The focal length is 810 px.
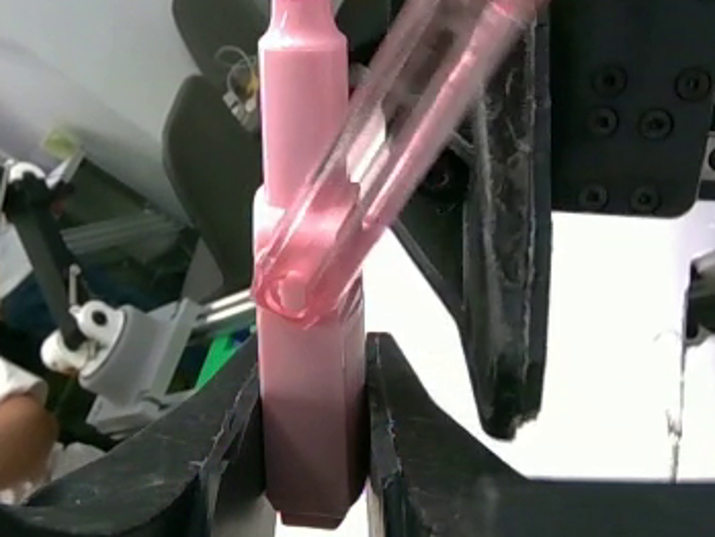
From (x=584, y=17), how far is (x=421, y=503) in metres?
0.10

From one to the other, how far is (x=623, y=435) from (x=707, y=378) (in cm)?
5.9

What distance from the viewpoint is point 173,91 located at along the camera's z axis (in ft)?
9.87

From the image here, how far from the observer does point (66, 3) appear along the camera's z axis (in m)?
2.77

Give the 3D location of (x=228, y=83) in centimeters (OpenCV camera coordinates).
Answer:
(-48.4, -69.6, 299.2)

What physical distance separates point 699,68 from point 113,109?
3.04 m

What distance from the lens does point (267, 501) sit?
11.7 centimetres

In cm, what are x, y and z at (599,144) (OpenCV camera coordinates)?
(4.6, -2.4, 15.4)

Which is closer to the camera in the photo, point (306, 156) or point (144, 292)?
point (306, 156)

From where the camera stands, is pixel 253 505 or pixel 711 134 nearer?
pixel 253 505

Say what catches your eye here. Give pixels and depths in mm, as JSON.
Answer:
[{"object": "slim plastic pink marker", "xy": [298, 95], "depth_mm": 94}]

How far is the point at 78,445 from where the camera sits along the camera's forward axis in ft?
3.77

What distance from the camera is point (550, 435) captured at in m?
0.51

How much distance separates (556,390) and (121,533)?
1.641ft

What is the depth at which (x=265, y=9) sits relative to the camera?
281.2 cm

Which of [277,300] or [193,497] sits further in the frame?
[277,300]

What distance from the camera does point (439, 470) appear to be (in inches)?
3.25

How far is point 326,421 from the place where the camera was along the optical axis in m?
0.11
